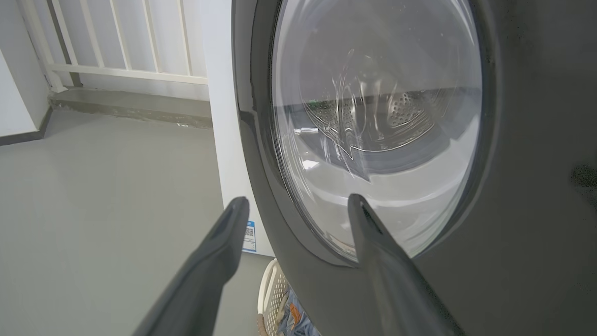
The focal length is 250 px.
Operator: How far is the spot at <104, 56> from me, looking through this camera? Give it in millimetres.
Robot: about 1287 mm
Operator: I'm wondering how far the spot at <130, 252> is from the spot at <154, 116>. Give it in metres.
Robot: about 0.890 m
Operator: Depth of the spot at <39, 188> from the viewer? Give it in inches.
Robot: about 33.2 in
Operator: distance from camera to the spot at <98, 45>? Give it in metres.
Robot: about 1.258 m
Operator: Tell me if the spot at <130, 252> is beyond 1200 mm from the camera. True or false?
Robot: false
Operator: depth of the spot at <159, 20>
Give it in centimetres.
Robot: about 117.2 cm
